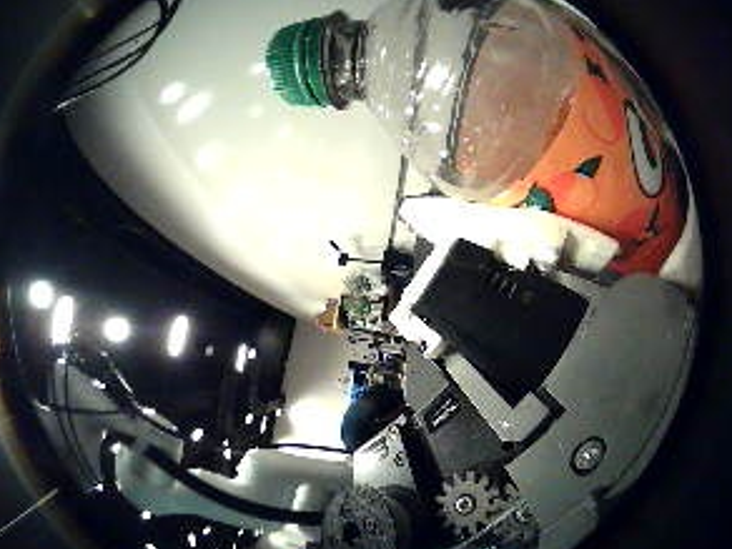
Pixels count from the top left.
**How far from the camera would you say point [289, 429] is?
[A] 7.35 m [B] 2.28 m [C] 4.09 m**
C

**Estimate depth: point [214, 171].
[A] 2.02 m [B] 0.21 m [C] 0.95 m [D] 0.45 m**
C

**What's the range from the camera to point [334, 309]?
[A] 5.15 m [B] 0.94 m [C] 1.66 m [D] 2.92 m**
D

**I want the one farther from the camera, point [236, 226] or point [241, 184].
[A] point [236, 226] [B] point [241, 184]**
A

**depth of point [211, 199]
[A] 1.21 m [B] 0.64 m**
A

